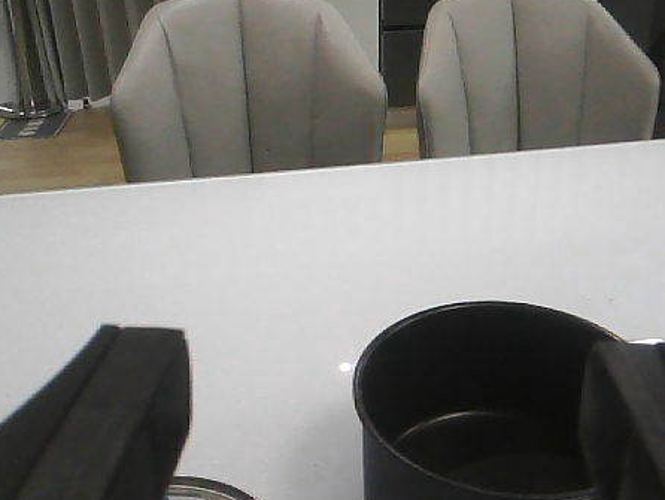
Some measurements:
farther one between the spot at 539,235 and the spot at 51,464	the spot at 539,235
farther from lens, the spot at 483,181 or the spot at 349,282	the spot at 483,181
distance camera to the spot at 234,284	69 centimetres
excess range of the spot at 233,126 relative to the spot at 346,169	45 centimetres
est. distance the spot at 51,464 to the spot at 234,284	61 centimetres
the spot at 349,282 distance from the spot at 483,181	29 centimetres
